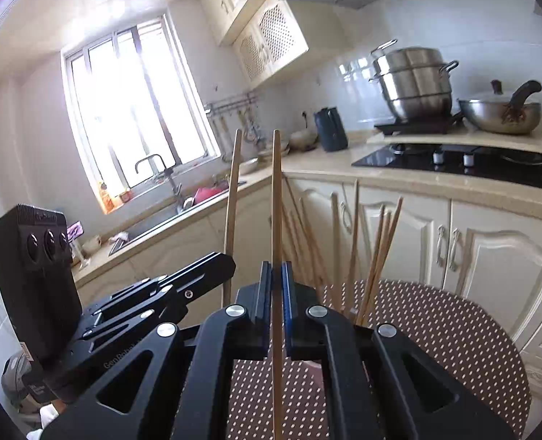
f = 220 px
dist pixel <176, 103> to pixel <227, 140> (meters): 0.49
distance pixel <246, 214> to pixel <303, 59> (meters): 0.89
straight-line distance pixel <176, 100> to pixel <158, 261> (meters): 1.16
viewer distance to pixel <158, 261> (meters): 0.91
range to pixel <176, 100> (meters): 1.35
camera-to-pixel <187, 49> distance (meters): 1.19
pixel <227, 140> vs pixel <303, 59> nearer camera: pixel <303, 59>
